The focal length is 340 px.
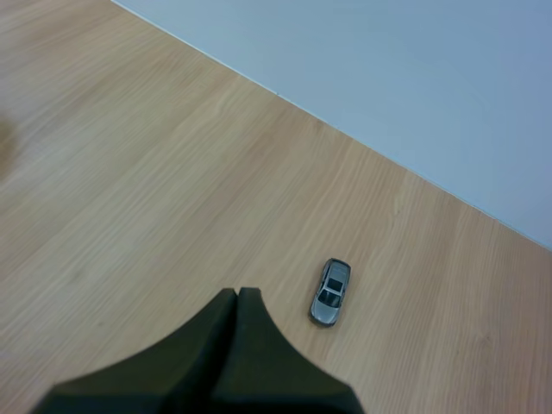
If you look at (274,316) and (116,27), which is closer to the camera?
(274,316)

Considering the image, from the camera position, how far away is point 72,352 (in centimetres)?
26.0

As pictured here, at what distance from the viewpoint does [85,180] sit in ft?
1.09

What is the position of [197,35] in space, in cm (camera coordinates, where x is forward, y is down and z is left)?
(45.3, -23.9, 11.1)

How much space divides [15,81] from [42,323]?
282 mm

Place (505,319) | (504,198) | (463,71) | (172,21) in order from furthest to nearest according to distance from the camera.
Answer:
1. (172,21)
2. (504,198)
3. (505,319)
4. (463,71)

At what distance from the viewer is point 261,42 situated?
411 millimetres

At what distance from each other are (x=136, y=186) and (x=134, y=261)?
0.270ft

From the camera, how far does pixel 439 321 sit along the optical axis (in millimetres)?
341

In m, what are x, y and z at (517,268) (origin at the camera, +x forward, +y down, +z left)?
(0.397, 0.070, -0.287)

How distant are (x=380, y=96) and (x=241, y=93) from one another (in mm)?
179

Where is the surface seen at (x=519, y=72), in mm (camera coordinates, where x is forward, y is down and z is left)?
(301, -126, -220)

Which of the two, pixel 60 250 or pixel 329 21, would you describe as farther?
pixel 329 21

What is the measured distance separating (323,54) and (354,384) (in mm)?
345

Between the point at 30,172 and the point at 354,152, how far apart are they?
361 mm

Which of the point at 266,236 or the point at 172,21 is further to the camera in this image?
the point at 172,21

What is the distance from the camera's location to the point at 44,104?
0.37 metres

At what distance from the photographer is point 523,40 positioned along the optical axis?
284mm

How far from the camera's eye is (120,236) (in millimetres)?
314

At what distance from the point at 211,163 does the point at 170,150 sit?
4.8 centimetres

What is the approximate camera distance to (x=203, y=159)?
1.242 feet

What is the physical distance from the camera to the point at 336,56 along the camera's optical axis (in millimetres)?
377

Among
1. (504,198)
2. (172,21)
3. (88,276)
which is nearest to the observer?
(88,276)
